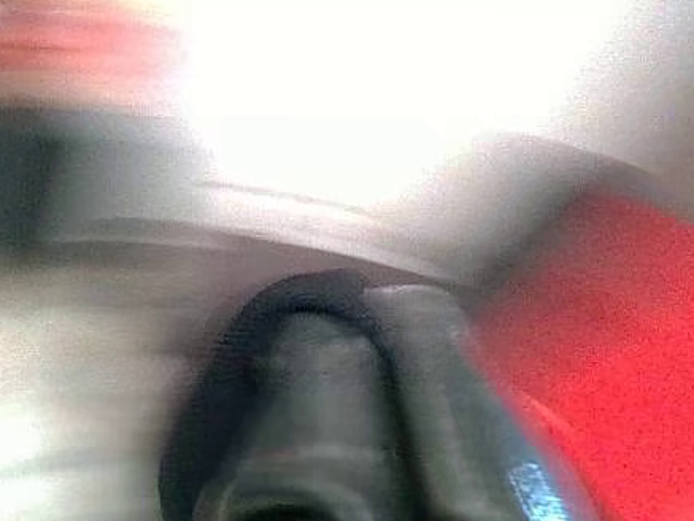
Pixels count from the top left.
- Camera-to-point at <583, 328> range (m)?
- About 0.919 m.
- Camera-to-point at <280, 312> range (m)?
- About 0.086 m.
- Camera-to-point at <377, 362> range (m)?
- About 0.076 m.
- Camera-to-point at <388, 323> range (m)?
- About 0.084 m.
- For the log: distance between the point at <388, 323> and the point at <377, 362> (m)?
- About 0.009 m.
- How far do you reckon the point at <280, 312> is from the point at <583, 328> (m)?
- About 0.903 m.
